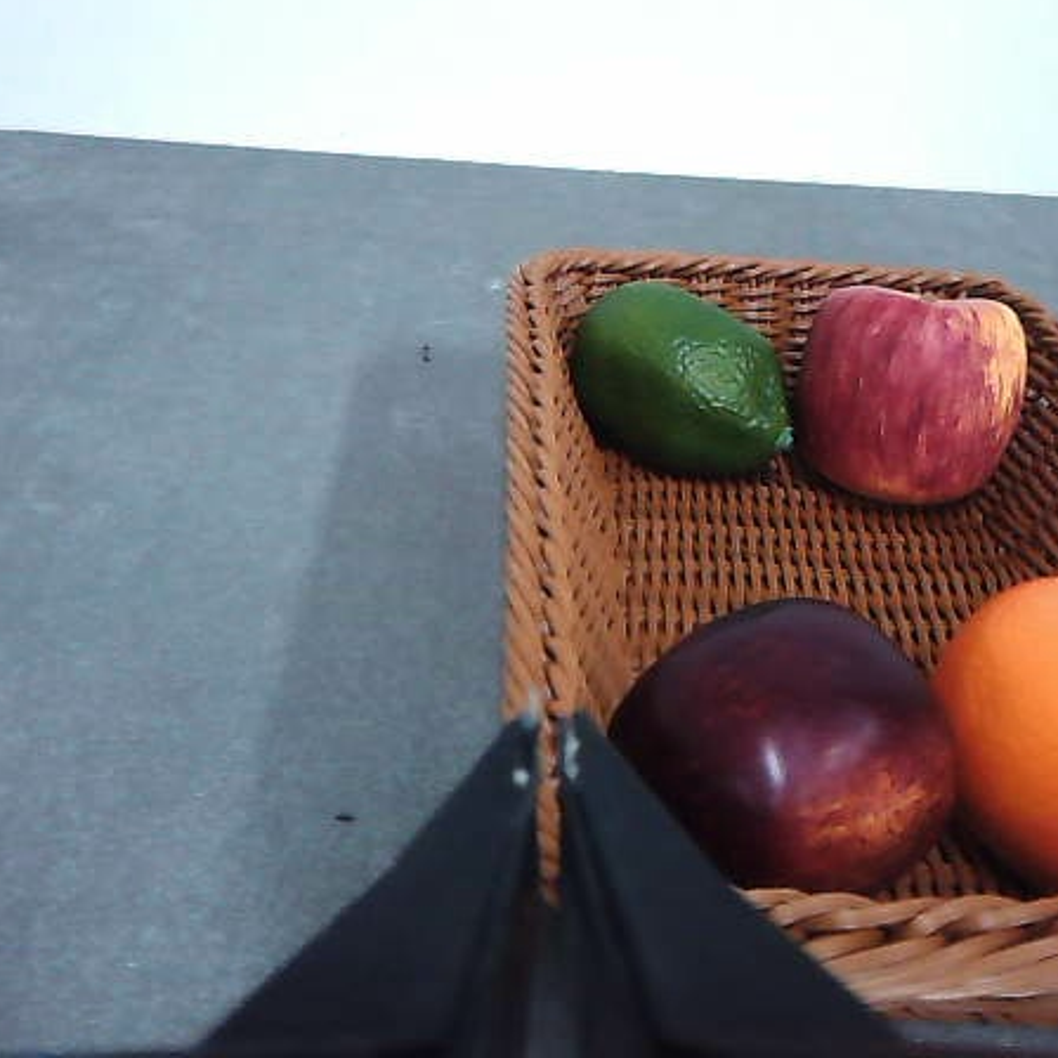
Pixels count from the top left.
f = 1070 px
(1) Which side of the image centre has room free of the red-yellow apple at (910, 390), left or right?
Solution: Left
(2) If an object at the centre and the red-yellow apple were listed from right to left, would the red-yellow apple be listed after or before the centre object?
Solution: Before
